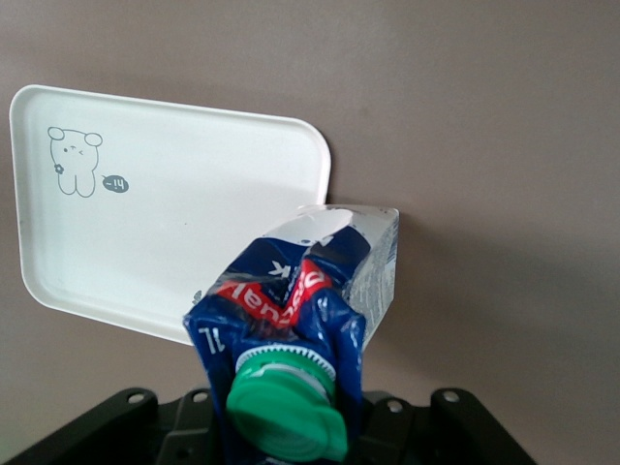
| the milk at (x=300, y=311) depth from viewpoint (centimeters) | 10.4 |
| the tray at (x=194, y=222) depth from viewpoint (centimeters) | 34.3 |
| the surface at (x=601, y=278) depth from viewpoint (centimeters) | 27.9 |
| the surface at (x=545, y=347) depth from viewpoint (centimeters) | 29.9 |
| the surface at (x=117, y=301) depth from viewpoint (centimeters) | 38.5 |
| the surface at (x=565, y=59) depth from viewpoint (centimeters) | 25.4 |
